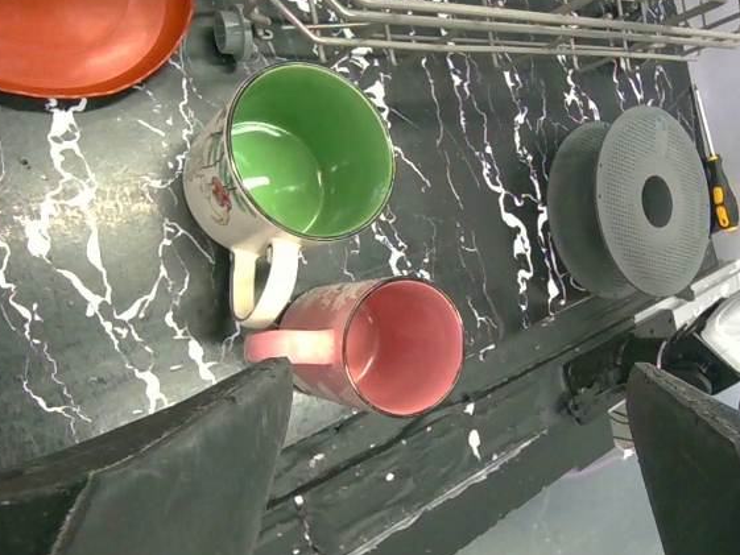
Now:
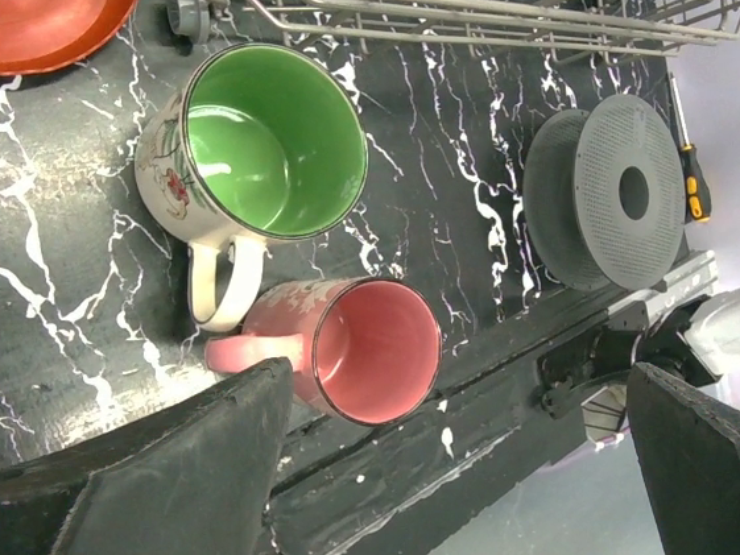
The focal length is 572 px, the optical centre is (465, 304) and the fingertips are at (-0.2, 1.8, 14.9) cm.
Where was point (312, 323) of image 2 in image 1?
[342, 319]
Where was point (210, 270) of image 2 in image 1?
[249, 274]
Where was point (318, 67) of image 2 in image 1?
[349, 84]
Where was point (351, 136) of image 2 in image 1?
[379, 145]
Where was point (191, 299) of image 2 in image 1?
[232, 300]
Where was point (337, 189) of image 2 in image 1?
[366, 195]
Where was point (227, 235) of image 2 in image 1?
[265, 238]
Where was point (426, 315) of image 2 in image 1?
[451, 314]
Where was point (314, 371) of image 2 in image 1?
[344, 365]
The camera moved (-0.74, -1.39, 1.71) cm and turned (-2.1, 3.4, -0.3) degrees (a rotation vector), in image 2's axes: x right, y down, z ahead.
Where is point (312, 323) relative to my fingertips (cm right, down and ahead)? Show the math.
Match in image 1: (342, 319)
Lens distortion: small
With the camera's turn undone = (342, 319) rotated by (2.1, -3.4, 0.3) degrees = (306, 297)
Shift in y = 297 - 323 = -26 px
Pixels from centre = 297 - 304 = -7 px
Depth = (focal length * move down - pixels from centre * move ahead) / shift = (572 * (-1.39) - (-7) * 1.71) / (-26) = (-795.08 - (-11.97)) / (-26) = -783.11 / (-26) = 30.1 cm
Right of the camera = (x - centre x) * depth / focal length = (312 - 465) * 30.1 / 572 = -8.1 cm
Down from the camera = (y - centre y) * depth / focal length = (323 - 304) * 30.1 / 572 = 1.0 cm
Offset = (right, down, depth) - fingertips = (-8.1, 1.0, 30.1) - (-0.2, 1.8, 14.9) = (-7.9, -0.8, 15.2) cm
Between the fingers? no
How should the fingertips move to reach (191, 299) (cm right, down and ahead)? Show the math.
Match in image 1: (232, 300)
Lens distortion: small
With the camera's turn undone = (232, 300) rotated by (2.1, -3.4, 0.3) degrees = (191, 277)
Shift in y = 277 - 299 = -22 px
Pixels from centre = 277 - 304 = -27 px
Depth = (focal length * move down - pixels from centre * move ahead) / shift = (572 * (-1.39) - (-27) * 1.71) / (-22) = (-795.08 - (-46.17)) / (-22) = -748.91 / (-22) = 34.0 cm
Right of the camera = (x - centre x) * depth / focal length = (191 - 465) * 34.0 / 572 = -16.3 cm
Down from the camera = (y - centre y) * depth / focal length = (299 - 304) * 34.0 / 572 = -0.3 cm
Offset = (right, down, depth) - fingertips = (-16.3, -0.3, 34.0) - (-0.2, 1.8, 14.9) = (-16.1, -2.1, 19.1) cm
Between the fingers? no
